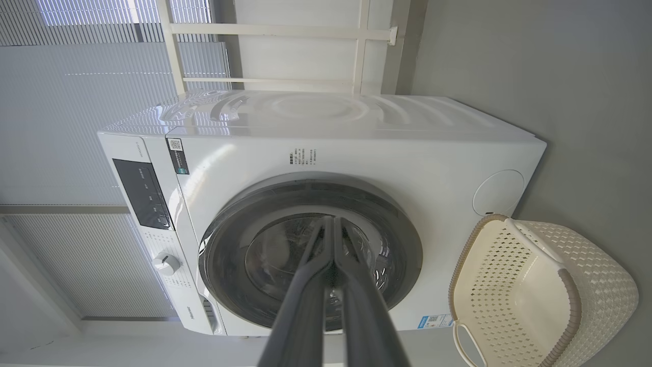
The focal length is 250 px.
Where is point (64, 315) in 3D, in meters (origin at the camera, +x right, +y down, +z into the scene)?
(-1.880, 0.959, 1.691)

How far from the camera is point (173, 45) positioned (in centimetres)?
91.4

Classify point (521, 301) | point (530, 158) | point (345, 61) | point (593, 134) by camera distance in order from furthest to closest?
1. point (345, 61)
2. point (521, 301)
3. point (530, 158)
4. point (593, 134)

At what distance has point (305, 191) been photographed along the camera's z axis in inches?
15.74

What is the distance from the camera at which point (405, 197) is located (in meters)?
0.463

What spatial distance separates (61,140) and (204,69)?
33.40 inches

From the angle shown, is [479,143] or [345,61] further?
[345,61]

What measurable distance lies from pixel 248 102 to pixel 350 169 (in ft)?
1.039

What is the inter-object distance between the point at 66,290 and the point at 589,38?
2820 millimetres

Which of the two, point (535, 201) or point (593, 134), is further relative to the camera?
point (535, 201)

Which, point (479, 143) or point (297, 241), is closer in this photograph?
point (479, 143)

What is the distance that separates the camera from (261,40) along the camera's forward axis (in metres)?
0.996

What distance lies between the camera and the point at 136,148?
0.408 m

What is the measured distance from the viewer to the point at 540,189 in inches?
18.06

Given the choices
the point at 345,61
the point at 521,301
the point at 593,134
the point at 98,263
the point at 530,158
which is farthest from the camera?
the point at 98,263

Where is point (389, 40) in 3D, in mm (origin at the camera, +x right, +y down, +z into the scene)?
(248, -545, 952)

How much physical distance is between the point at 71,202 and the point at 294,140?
5.593 feet

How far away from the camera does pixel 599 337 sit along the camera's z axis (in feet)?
0.915

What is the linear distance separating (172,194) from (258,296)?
297mm

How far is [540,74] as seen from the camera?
0.449 m

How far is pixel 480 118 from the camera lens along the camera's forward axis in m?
0.532

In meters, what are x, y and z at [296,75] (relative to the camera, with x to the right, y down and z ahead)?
(-0.125, -0.458, 1.069)

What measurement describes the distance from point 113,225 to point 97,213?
10.6 centimetres
